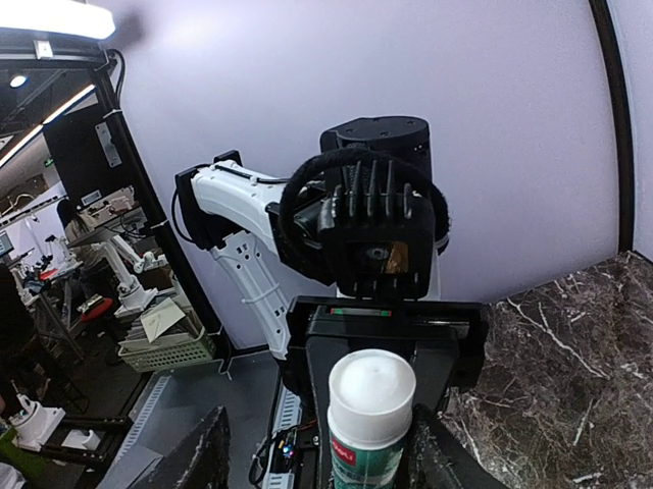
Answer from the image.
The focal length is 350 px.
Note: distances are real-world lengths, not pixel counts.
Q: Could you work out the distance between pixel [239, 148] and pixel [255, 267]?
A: 0.255 m
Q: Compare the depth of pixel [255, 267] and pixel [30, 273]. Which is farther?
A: Pixel [30, 273]
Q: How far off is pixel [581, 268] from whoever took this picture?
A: 0.660 m
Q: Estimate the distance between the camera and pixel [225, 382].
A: 0.715 m
